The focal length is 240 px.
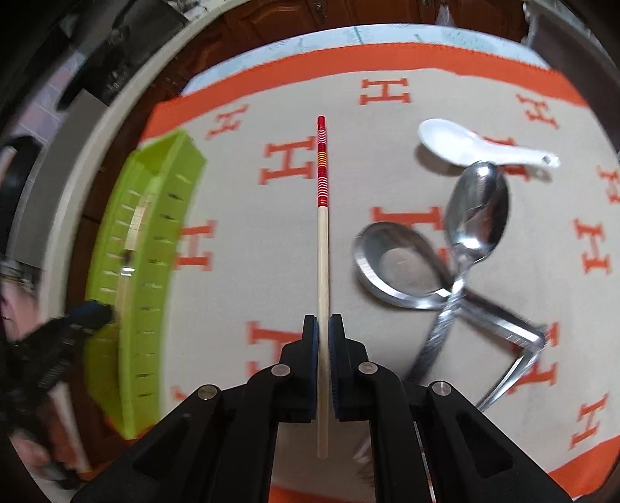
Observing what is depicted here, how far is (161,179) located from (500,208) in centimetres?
25.2

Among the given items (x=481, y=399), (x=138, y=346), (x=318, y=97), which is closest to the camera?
(x=481, y=399)

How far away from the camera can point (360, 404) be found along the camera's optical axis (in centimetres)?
6.6

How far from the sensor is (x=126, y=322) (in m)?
0.14

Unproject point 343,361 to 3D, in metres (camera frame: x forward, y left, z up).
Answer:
(0.084, -0.009, -0.036)

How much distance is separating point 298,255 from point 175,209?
13.1cm

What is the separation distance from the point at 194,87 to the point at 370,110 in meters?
0.38

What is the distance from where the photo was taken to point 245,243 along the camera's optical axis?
0.17 metres

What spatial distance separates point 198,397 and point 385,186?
157mm

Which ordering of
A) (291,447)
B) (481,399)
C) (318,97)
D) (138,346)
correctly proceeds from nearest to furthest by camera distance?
(481,399), (291,447), (138,346), (318,97)

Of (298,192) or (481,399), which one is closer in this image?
(481,399)

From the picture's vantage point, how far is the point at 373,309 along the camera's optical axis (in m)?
0.14

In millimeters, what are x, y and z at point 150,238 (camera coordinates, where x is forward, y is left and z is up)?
(162, 143, 23)

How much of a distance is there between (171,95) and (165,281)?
0.54m

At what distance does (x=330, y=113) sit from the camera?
0.596 feet

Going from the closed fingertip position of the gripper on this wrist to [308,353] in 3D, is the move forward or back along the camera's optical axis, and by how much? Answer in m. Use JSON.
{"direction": "back", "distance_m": 0.042}

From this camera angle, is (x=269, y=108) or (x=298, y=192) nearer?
(x=298, y=192)

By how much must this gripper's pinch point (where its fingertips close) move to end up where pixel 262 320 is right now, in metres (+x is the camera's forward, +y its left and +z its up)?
(0.026, 0.040, -0.001)

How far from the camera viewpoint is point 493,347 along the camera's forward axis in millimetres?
110

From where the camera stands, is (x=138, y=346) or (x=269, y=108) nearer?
(x=138, y=346)

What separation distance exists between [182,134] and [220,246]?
0.12 meters

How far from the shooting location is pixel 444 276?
0.12 metres

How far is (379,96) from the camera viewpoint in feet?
0.57

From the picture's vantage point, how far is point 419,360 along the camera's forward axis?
0.12 m

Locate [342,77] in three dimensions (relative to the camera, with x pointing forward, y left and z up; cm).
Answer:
(19.1, -2.3, 19.9)

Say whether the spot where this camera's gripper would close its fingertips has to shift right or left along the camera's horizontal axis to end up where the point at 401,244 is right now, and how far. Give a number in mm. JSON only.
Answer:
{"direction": "right", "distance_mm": 46}

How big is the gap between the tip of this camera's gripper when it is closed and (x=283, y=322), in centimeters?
3.4
